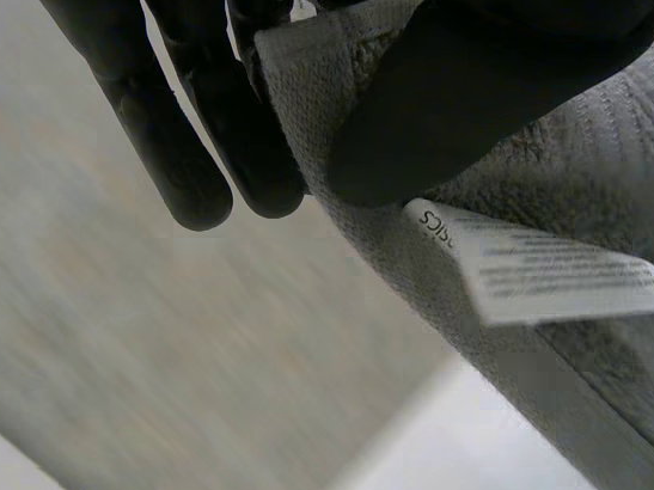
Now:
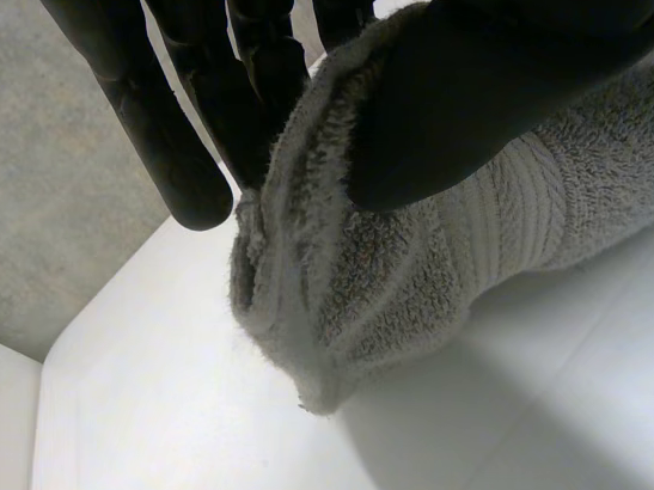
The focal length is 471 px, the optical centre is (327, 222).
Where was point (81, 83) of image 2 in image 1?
[290, 295]
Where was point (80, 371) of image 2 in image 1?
out of view
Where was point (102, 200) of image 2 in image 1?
[295, 412]
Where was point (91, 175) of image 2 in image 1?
[288, 386]
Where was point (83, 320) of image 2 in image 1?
out of view
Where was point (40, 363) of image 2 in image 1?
out of view
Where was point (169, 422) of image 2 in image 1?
out of view
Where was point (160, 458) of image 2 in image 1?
out of view
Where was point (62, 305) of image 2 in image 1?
out of view
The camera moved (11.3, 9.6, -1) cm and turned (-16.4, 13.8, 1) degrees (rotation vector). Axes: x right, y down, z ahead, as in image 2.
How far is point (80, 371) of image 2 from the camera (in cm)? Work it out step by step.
Same point in image 1: out of view, so can't triangulate
Depth by eye ≈ 51.4 cm
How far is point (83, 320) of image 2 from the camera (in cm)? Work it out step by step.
Same point in image 1: out of view, so can't triangulate
Depth by eye ≈ 60.6 cm
